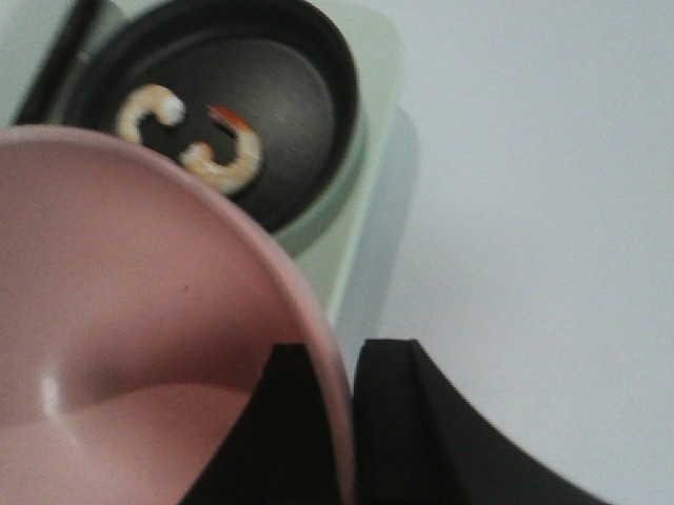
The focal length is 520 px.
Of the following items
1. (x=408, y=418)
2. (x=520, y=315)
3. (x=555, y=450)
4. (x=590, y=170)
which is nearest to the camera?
(x=408, y=418)

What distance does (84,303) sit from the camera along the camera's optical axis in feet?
0.499

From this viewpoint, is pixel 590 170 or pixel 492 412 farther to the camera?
pixel 590 170

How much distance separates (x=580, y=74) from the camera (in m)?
0.335

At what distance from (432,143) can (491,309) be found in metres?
0.113

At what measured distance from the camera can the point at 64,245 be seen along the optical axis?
0.141 meters

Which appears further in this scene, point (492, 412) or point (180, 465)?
point (492, 412)

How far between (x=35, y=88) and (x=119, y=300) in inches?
8.21

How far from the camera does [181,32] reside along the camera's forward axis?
1.016ft

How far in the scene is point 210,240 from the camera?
0.137 meters

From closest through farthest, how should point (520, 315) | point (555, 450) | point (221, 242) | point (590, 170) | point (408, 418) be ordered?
point (408, 418)
point (221, 242)
point (555, 450)
point (520, 315)
point (590, 170)

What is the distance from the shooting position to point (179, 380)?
15.6 centimetres

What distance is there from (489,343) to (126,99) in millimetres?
254

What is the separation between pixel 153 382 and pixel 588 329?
0.773 feet

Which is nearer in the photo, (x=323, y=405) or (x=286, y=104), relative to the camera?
(x=323, y=405)

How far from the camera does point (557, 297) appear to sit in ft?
0.972

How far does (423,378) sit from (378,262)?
22.3 centimetres

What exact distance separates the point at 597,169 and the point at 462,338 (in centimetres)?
13.2

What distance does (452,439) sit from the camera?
7.5 centimetres

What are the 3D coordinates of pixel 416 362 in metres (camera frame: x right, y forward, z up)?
(0.016, 0.100, -0.024)

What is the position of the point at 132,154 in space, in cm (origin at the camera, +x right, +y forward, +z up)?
(-4.5, 11.6, 1.9)

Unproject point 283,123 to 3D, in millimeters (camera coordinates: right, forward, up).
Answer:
(-28, 291, 65)

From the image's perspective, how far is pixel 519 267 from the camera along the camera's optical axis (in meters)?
0.304
